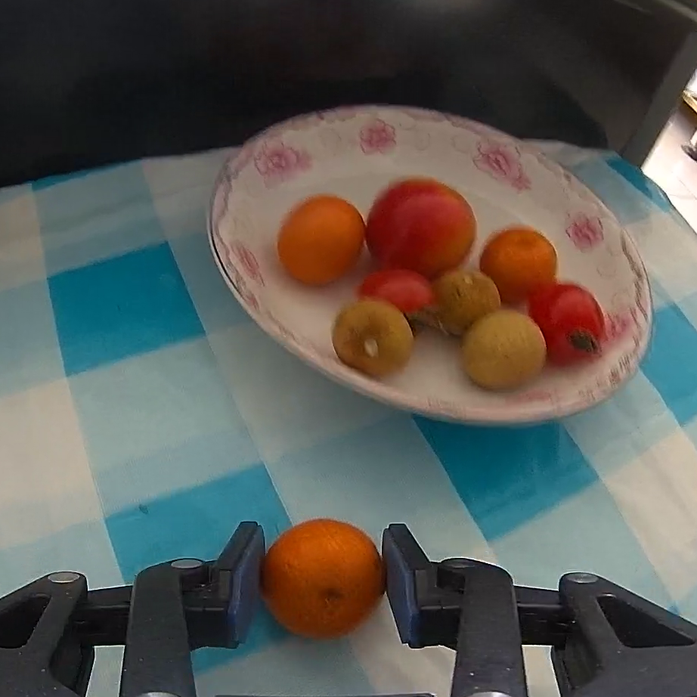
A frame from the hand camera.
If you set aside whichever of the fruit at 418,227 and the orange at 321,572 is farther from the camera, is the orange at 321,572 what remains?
Yes.

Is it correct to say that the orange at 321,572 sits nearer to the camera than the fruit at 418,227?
Yes.

